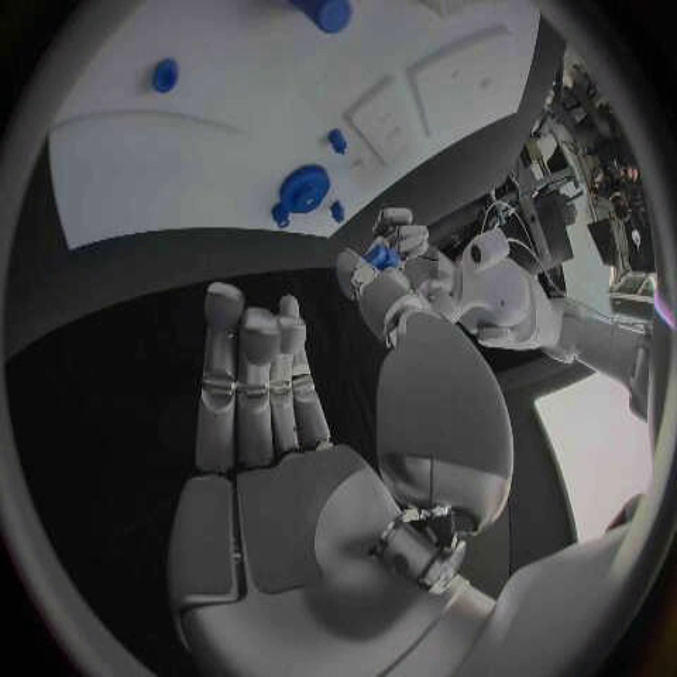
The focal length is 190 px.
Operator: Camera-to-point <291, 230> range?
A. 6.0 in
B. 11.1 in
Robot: B
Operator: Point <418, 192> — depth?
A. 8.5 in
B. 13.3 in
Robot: B
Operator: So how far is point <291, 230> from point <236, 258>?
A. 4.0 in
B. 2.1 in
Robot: A
